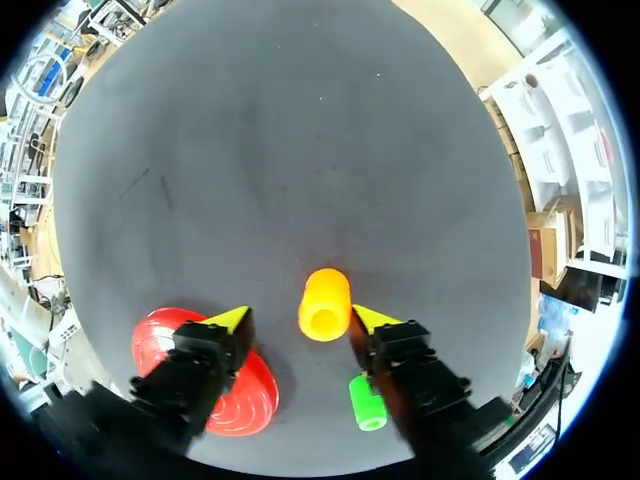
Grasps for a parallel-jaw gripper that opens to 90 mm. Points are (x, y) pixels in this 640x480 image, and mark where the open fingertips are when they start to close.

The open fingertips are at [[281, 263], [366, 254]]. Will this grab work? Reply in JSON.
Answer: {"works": false, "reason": "slips"}

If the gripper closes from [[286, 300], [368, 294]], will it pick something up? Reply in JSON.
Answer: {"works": true}

